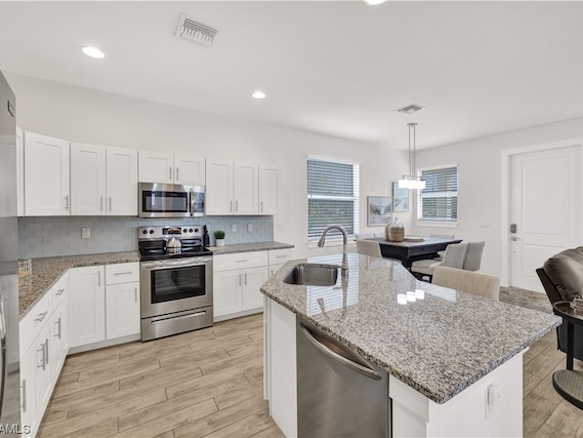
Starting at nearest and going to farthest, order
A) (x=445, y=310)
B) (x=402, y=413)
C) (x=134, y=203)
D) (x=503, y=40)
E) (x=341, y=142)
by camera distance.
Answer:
(x=402, y=413)
(x=445, y=310)
(x=503, y=40)
(x=134, y=203)
(x=341, y=142)

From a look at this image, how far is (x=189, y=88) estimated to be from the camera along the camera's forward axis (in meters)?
3.13

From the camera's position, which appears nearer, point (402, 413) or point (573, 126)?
point (402, 413)

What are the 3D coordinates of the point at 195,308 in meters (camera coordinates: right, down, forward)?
(-1.09, 1.01, 3.25)

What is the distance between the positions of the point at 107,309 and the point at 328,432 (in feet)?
8.13

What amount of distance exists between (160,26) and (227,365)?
276cm

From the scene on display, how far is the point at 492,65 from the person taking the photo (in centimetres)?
262

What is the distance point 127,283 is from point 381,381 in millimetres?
2737

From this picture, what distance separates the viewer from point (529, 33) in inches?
85.1

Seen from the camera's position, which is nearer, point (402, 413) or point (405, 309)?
point (402, 413)

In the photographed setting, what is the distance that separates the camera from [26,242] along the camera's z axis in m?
2.81

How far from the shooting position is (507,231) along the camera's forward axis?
4.89 meters

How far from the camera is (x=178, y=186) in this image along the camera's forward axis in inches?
130

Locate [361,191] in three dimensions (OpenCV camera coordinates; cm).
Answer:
(134, -53, 552)

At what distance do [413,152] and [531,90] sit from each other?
126 inches

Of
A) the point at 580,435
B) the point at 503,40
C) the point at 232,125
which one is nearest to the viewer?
the point at 580,435

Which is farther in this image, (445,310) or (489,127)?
(489,127)

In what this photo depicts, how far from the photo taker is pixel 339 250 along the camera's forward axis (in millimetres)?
5286

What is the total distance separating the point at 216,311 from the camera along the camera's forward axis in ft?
11.2

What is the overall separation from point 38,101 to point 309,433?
12.5 feet

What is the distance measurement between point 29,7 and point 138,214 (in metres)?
1.83

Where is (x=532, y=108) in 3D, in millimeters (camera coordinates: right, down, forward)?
(3096, -1421, 3711)

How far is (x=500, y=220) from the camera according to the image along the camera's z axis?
492cm
